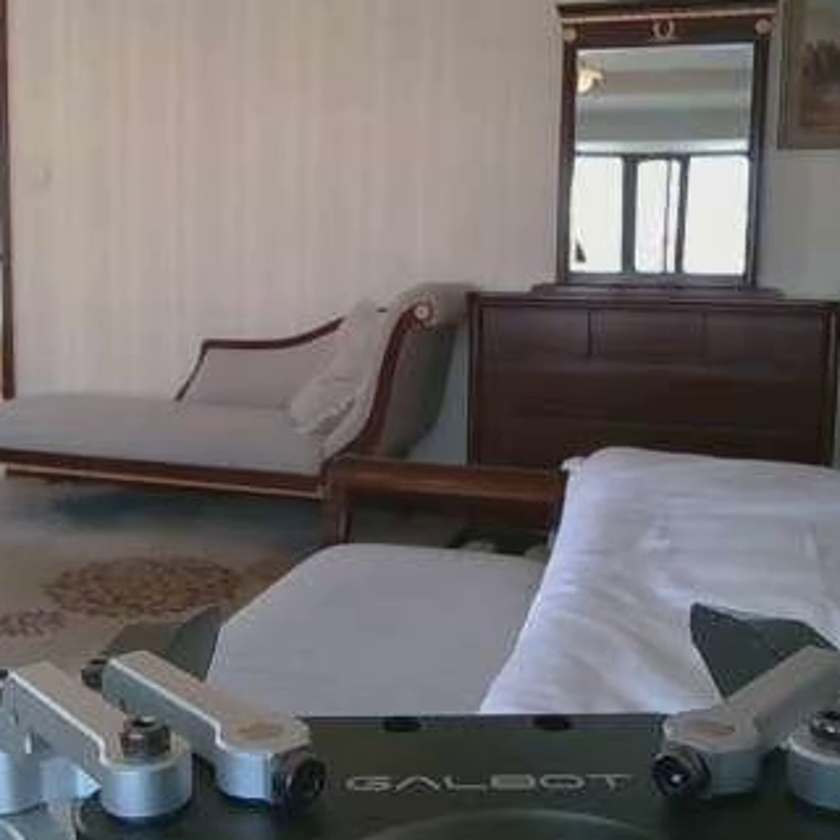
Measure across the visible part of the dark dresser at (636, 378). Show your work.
Physical span ≈ 113.0 cm
Edge pixels: (471, 378), (836, 378)
Span in pixels = 836 - 471 = 365 px
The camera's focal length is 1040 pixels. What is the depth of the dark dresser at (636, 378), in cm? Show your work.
Depth = focal length * physical span / span in pixels = 1040 * 113.0 / 365 = 322.0 cm
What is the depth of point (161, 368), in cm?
430.1
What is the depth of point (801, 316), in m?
3.134
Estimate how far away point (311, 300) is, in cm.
408.6
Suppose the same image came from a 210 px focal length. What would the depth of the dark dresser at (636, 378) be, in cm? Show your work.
Depth = focal length * physical span / span in pixels = 210 * 113.0 / 365 = 65.0 cm
